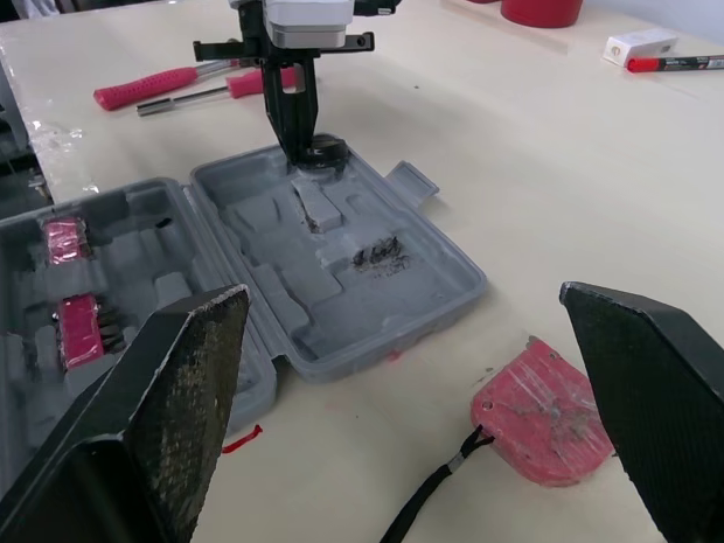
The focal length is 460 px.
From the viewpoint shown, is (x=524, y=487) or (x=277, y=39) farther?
(x=277, y=39)

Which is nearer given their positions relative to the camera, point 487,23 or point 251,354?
point 251,354

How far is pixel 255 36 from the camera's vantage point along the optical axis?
29.1cm

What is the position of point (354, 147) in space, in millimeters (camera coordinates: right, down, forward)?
(-7, -106, 394)

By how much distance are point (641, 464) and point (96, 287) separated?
26.4 cm

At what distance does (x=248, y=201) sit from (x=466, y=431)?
0.210m

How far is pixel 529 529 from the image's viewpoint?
18.7cm

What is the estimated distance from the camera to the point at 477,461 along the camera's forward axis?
20.7 centimetres

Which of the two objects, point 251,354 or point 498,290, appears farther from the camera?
point 498,290

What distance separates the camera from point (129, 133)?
0.409 metres

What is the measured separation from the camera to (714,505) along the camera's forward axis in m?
0.060

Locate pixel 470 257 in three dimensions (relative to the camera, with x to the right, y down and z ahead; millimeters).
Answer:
(70, -9, 298)

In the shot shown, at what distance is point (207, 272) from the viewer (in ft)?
0.883

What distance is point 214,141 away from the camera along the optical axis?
398 mm

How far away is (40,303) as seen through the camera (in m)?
0.257

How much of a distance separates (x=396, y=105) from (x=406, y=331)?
0.957 feet

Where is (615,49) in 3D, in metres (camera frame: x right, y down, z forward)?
(0.298, -0.261, 0.535)

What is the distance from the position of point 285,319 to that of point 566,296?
0.165m

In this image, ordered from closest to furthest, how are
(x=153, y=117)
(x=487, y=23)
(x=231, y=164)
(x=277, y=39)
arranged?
(x=277, y=39) → (x=231, y=164) → (x=153, y=117) → (x=487, y=23)

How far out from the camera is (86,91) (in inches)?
18.56

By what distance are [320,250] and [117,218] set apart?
14.3cm

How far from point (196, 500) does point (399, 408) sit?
16.2 centimetres

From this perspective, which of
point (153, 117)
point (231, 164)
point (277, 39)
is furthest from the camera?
point (153, 117)
